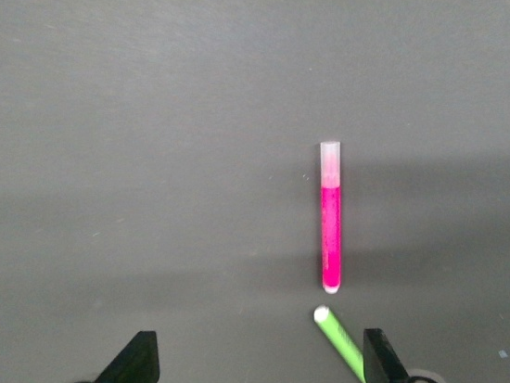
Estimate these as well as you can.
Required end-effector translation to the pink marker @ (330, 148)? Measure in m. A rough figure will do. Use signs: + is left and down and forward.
(-0.05, -0.11, 0.14)
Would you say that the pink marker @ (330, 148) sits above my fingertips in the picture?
yes
